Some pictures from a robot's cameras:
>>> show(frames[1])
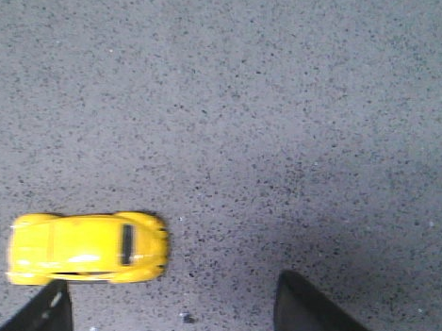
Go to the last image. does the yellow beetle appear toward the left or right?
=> left
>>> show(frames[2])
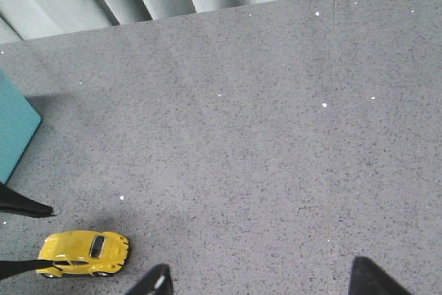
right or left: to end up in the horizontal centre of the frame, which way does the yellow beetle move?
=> right
